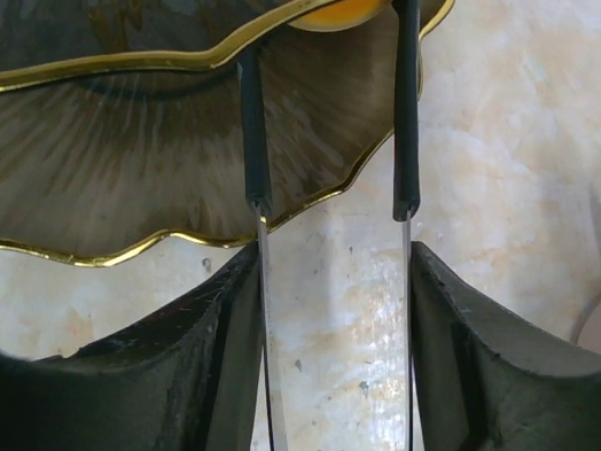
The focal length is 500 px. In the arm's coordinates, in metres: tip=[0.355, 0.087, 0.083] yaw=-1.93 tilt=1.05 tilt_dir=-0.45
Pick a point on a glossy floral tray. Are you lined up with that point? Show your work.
Glossy floral tray: at (67, 170)
Going straight down, the gripper lands at: (317, 259)
Error right in the image ≈ -0.093 m
Error up in the image ≈ 0.029 m
Image right, in the arm's axes = (cos(yaw), sin(yaw)) = (cos(-1.93), sin(-1.93)) = (-0.352, -0.936)
Image up, in the arm's axes = (-sin(yaw), cos(yaw)) = (0.936, -0.352)
Move = error right × image right + error up × image up = -0.093 × (-0.352, -0.936) + 0.029 × (0.936, -0.352) = (0.060, 0.077) m
Goal = tip + move = (0.355, 0.087) + (0.060, 0.077) = (0.415, 0.164) m
Length of the move = √(0.060² + 0.077²) = 0.098 m
Lined up (within 0.02 m)? 0.098 ≥ 0.02, so no
